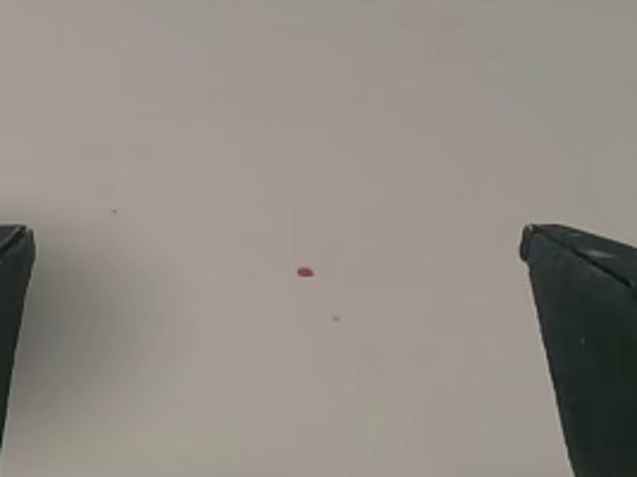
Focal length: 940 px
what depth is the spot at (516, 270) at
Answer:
Around 26.7 cm.
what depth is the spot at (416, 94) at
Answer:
Around 35.1 cm.
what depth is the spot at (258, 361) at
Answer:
Around 22.6 cm.
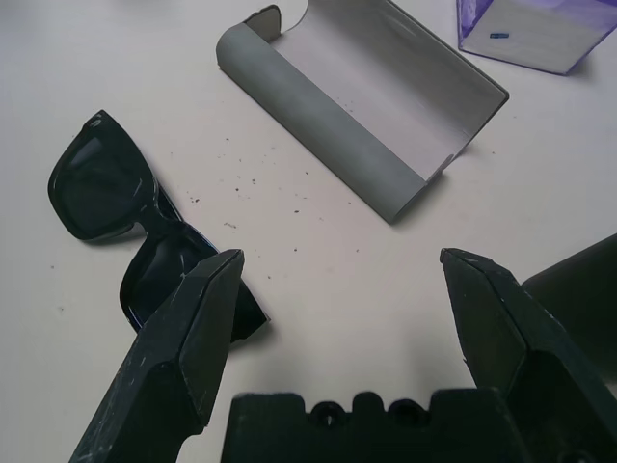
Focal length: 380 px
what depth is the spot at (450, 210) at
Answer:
Around 23.3 cm.
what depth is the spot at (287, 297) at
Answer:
Around 19.2 cm.
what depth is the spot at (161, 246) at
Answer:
Around 17.5 cm.
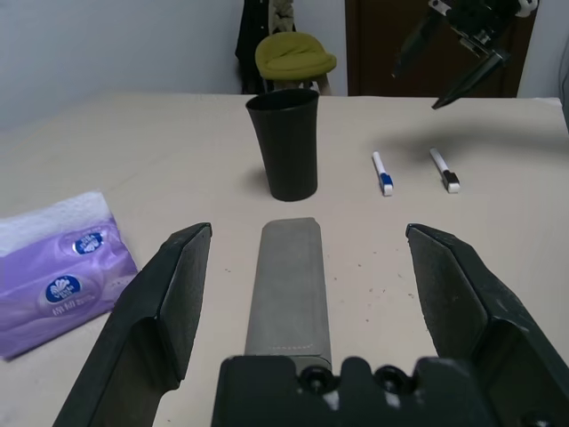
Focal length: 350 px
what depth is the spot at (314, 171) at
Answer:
Around 41.6 cm.
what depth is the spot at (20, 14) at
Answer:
Around 128.5 cm.
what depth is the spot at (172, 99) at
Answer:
Around 96.3 cm.
